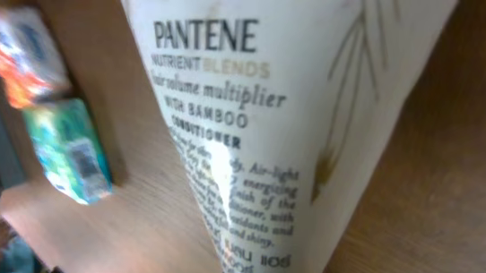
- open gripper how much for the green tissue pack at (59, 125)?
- Roughly 4.8 cm.
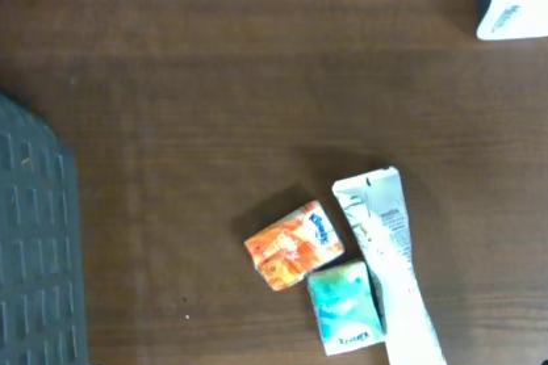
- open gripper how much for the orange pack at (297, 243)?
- Roughly 5.3 cm.
